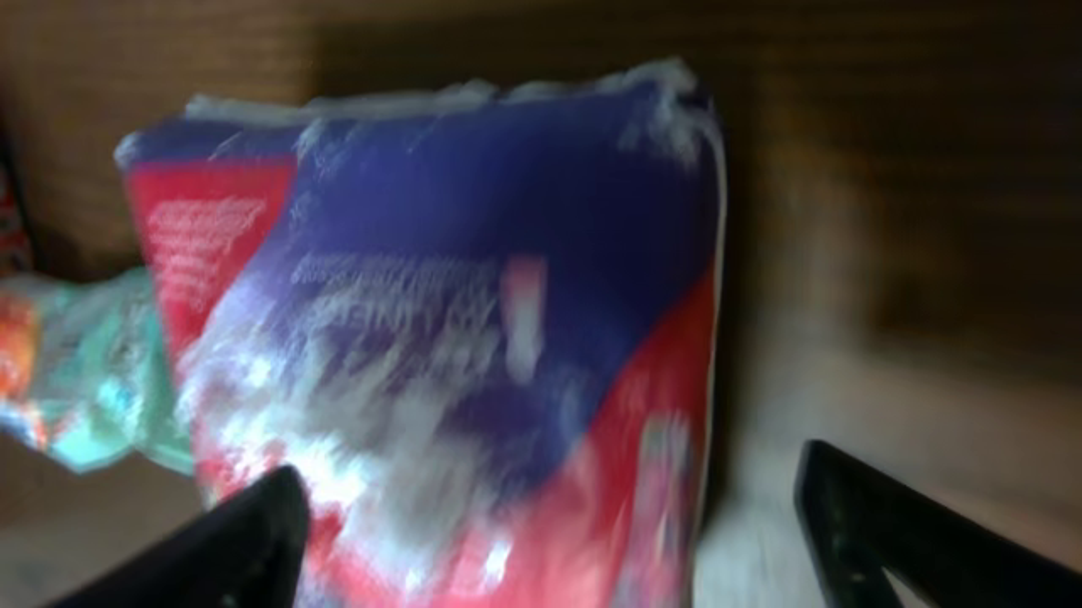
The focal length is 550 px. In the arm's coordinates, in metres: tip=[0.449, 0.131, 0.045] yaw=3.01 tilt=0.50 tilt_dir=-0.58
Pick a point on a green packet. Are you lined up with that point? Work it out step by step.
Green packet: pixel (88, 414)
Going straight down, the gripper lands at: (534, 502)
Error right in the picture ≈ -0.186 m
Error up in the picture ≈ -0.028 m (measured parallel to the ground, though from here the point appears above the landing spot)
Picture right, in the arm's axes = (cos(yaw), sin(yaw)) = (cos(3.01), sin(3.01)) = (-0.991, 0.131)
Picture up, in the arm's axes = (-sin(yaw), cos(yaw)) = (-0.131, -0.991)
Move = error right * picture right + error up * picture up = -0.186 * (-0.991, 0.131) + (-0.028) * (-0.131, -0.991) = (0.188, 0.003) m
New position = tip + move = (0.449, 0.131) + (0.188, 0.003) = (0.637, 0.134) m
Length of the move = sqrt(0.188^2 + 0.003^2) = 0.188 m
Lined up (within 0.02 m)? 0.188 >= 0.02, so no
